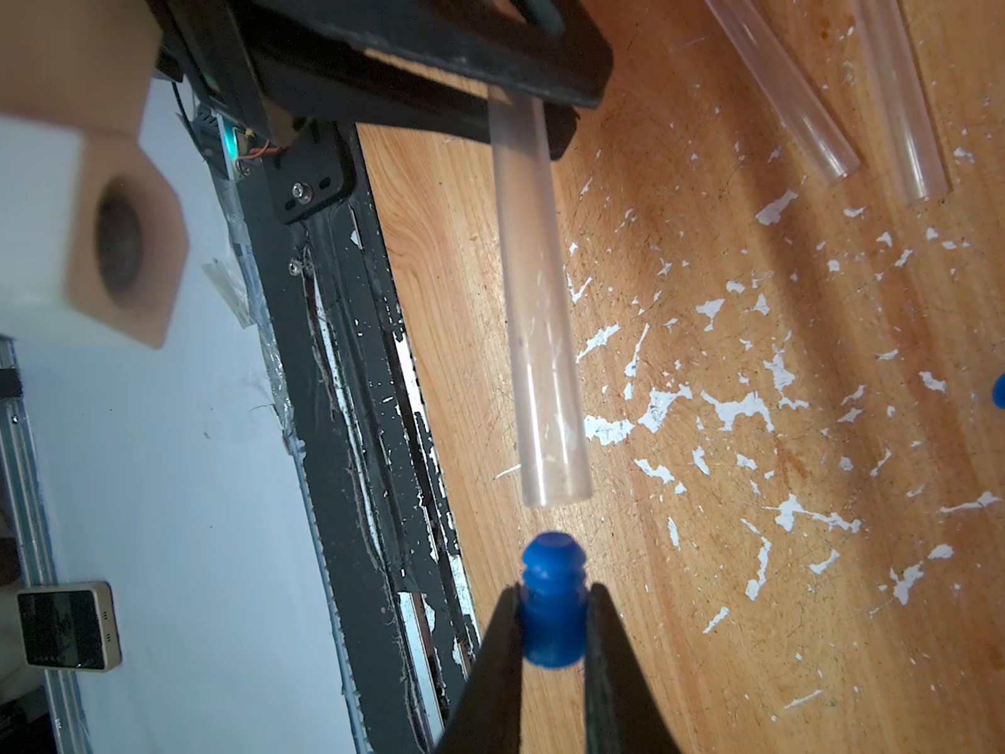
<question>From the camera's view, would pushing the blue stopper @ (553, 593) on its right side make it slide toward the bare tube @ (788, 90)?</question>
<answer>No.</answer>
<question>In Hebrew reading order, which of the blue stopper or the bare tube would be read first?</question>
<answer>The bare tube.</answer>
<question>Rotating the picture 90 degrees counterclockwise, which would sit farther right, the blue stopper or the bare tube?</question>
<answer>The blue stopper.</answer>
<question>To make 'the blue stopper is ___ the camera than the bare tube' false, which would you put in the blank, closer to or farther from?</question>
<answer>Farther from.</answer>
